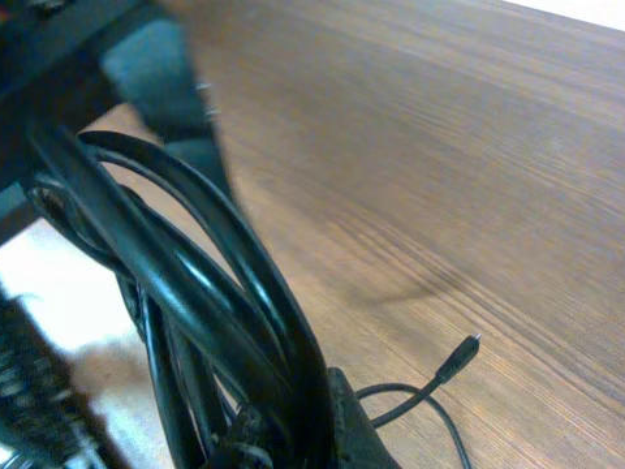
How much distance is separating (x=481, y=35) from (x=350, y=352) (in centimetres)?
45.9

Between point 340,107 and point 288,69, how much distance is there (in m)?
0.121

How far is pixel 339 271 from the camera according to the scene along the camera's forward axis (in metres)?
0.453

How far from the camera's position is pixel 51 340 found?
499 millimetres

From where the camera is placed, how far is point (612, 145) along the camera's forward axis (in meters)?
0.449

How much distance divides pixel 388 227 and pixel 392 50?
0.942 ft

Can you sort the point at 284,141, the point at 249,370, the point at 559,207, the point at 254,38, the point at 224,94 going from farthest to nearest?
1. the point at 254,38
2. the point at 224,94
3. the point at 284,141
4. the point at 559,207
5. the point at 249,370

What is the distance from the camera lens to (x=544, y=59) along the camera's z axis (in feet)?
1.729

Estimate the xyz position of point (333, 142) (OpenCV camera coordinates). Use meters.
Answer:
(0.028, -0.117, 0.541)

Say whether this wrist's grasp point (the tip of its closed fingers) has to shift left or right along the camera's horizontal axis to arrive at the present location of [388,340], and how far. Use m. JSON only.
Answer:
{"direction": "right", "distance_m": 0.074}

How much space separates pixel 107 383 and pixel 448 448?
352mm

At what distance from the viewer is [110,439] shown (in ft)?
1.395

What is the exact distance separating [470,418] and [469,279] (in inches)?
5.05

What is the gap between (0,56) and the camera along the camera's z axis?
0.317ft

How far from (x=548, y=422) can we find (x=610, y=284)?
14.0 centimetres

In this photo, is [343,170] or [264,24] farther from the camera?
[264,24]

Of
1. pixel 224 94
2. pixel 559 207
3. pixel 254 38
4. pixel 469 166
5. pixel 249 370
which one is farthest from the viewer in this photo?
pixel 254 38

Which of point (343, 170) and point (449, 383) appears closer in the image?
point (449, 383)

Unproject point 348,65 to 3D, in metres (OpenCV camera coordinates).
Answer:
(0.051, -0.241, 0.603)

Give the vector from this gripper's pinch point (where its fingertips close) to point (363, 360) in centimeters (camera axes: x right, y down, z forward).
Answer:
(5.0, 8.5, 31.0)

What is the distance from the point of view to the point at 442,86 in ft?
1.784

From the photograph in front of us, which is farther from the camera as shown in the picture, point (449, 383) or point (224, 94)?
point (224, 94)

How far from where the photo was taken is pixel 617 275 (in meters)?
0.387

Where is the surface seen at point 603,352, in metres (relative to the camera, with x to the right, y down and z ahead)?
(0.250, 0.101, 0.361)

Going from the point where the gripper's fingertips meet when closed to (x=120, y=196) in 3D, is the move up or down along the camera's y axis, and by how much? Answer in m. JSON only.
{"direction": "up", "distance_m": 0.042}

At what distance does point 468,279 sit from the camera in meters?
0.418

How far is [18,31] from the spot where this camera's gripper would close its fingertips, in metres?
0.107
